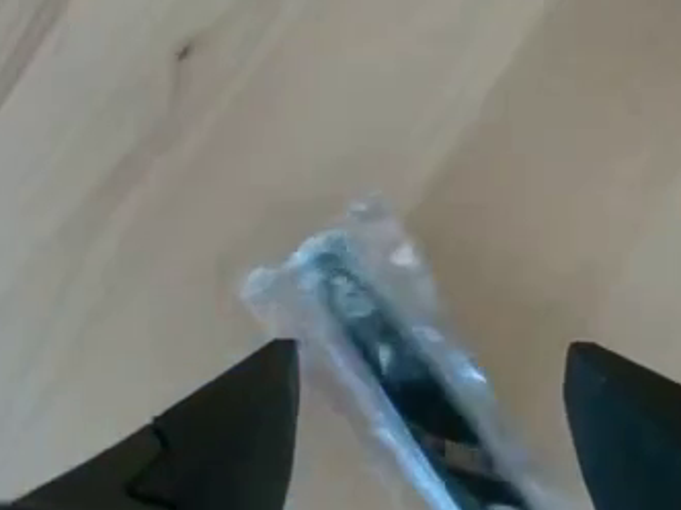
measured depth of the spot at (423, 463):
14.7 cm.
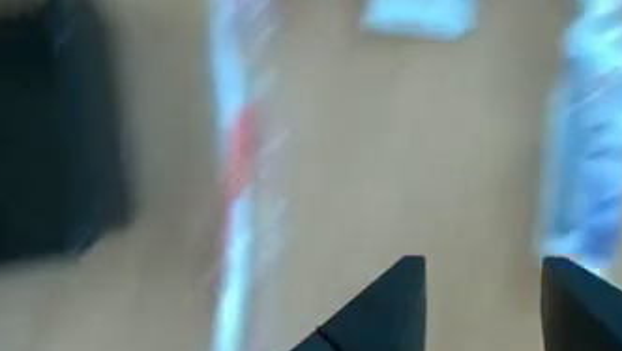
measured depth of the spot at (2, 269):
23.9 cm.
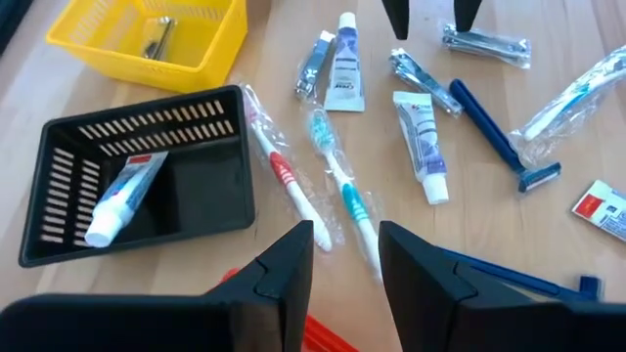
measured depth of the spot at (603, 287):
22.2 cm.
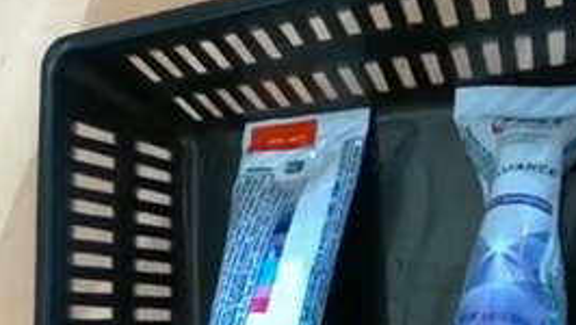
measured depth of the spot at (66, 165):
17.4 cm.
